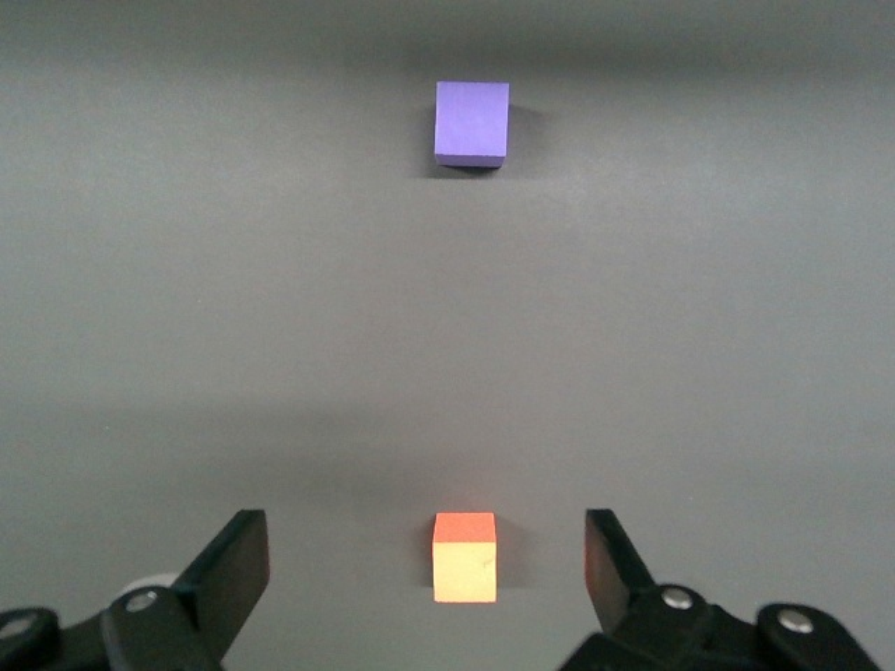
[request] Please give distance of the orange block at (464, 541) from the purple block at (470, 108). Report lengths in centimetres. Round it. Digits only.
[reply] 40
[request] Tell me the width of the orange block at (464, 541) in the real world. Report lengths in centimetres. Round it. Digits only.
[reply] 6
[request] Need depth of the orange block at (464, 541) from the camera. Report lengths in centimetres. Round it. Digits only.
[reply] 52
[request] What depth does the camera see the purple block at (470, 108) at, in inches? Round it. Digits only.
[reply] 18
